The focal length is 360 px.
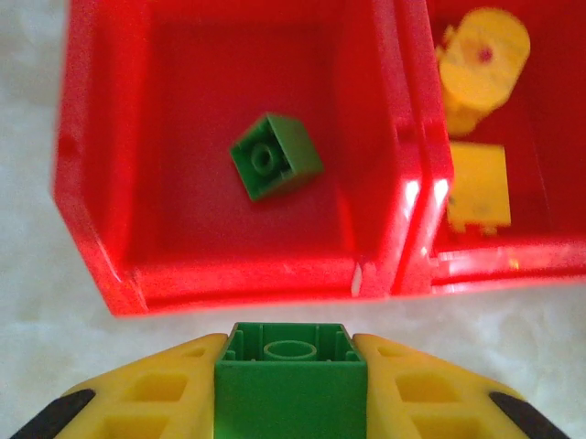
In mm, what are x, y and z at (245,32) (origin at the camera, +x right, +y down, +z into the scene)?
(-25, -114, 215)

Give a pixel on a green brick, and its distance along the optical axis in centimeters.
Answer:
(291, 385), 6.9 centimeters

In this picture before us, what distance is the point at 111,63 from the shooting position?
5.63 inches

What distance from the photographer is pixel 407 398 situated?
71 millimetres

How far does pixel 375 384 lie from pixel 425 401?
0.010 m

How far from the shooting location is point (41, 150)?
0.638 ft

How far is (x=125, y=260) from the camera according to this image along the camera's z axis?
143 mm

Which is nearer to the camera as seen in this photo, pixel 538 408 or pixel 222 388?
pixel 222 388

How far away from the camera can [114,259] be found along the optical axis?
135 mm

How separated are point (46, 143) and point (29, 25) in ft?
0.251

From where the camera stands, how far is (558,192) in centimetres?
19.6

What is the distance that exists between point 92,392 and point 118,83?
0.130m

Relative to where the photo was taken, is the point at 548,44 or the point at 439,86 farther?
the point at 548,44

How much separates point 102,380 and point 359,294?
11.2 cm

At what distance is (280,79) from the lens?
211 millimetres

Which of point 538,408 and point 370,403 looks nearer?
point 370,403

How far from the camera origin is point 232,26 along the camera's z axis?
8.43 inches

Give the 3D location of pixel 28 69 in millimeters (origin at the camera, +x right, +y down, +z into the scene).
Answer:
(-148, -88, 204)
